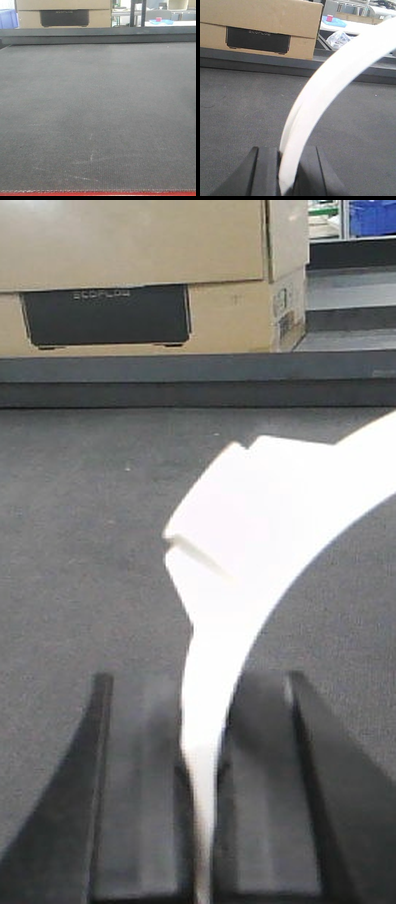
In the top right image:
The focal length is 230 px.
Question: Calculate the distance from the white PVC pipe seen at (x=344, y=59) to the black panel seen at (x=257, y=37). Measure in inches.
Answer: 32.8

Question: From the image, estimate how long the black panel seen at (x=257, y=37) really is. Measure in inches.
Answer: 9.5

Question: Measure the width of the black panel seen at (x=257, y=37) from the image. Measure in inches.
Answer: 2.9

